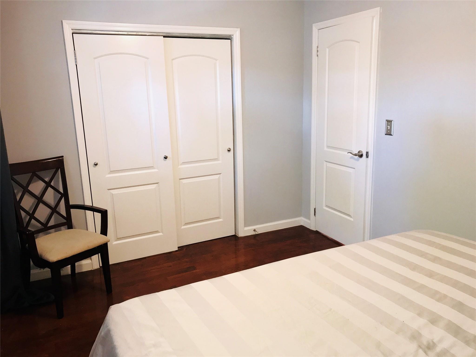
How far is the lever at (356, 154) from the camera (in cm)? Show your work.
Endpoints: (347, 153), (363, 153)
Actual size ≈ 14.0 cm
Size in the image = 363 - 347 = 16 px
Focal length ≈ 380 px
Depth = focal length × actual size / size in the image = 380 × 14.0 / 16 = 332.5 cm
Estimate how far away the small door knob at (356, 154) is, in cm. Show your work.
Endpoints: (347, 153), (363, 153)
Actual size ≈ 14.1 cm
Size in the image = 363 - 347 = 16 px
Depth = focal length × actual size / size in the image = 380 × 14.1 / 16 = 334.9 cm
